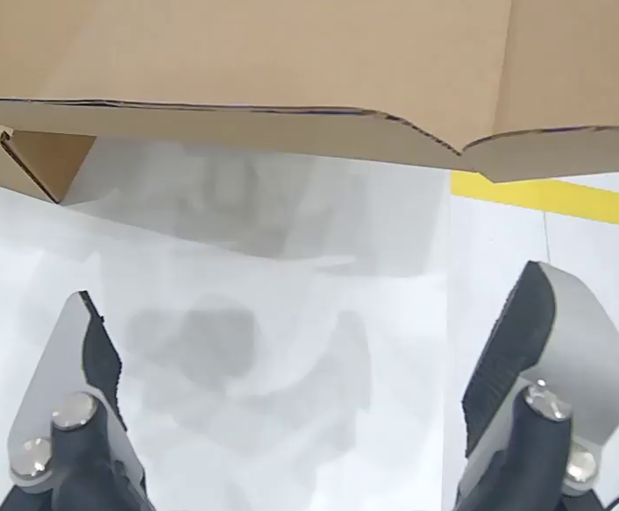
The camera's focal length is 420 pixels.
Estimate the distance from the camera to the surface at (156,379). Tell me briefly.
Close to 23.2 cm.
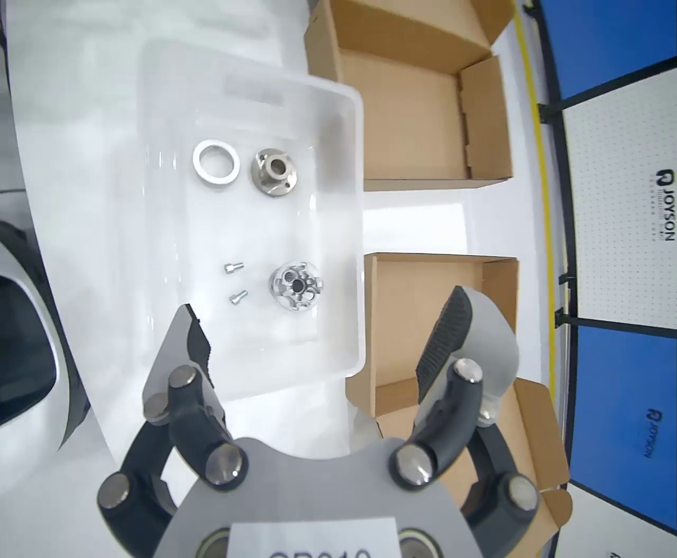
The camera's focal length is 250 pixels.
Estimate the distance from the camera to the surface at (170,151). Tell me briefly.
Close to 26.9 cm.
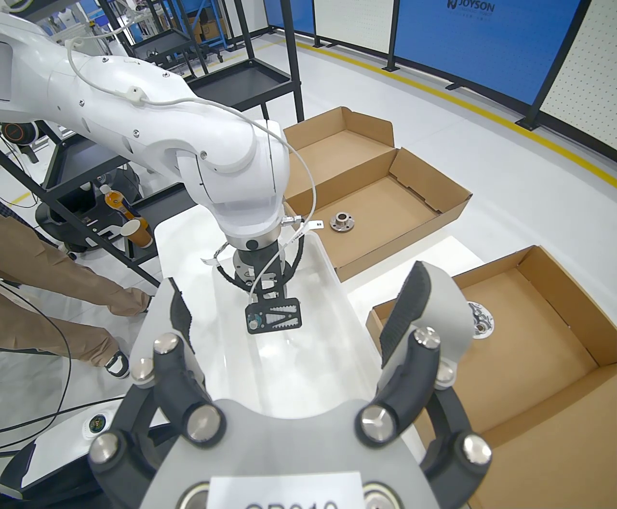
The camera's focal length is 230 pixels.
Estimate the distance from the camera to the surface at (375,255). Tell me briefly.
Close to 43.9 cm.
